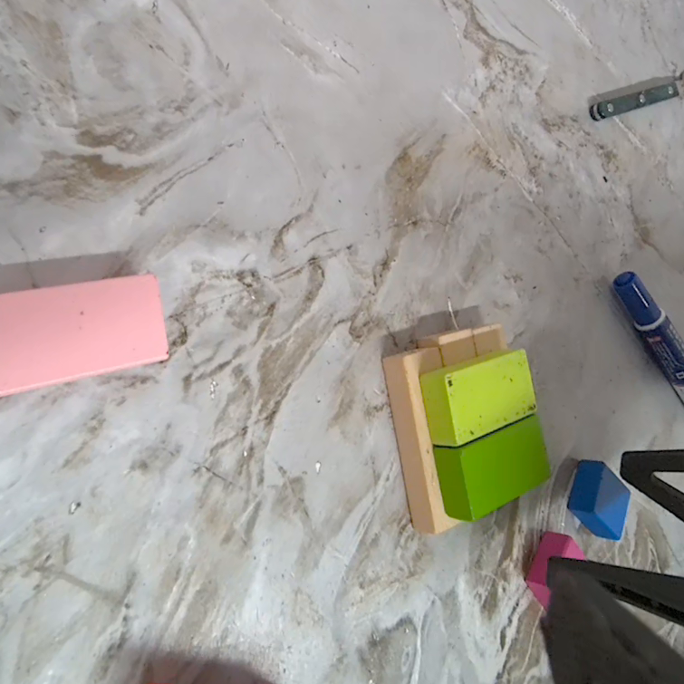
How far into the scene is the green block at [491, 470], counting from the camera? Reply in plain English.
Seen from the camera, the green block at [491, 470] lies at a depth of 275 mm.

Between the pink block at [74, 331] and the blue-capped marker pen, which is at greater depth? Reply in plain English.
Of the pink block at [74, 331] and the blue-capped marker pen, the more remote from the camera is the blue-capped marker pen.

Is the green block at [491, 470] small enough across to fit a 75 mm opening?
Yes

